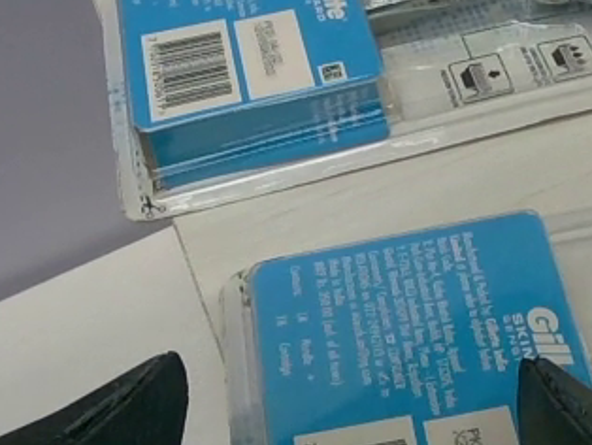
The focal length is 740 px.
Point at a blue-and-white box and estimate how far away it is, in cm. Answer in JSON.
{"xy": [251, 53], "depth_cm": 20.7}
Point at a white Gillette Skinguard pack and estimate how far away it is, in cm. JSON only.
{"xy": [293, 48], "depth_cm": 20.7}
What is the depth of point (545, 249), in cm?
17.0
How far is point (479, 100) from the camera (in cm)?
21.7
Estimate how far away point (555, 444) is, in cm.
12.0
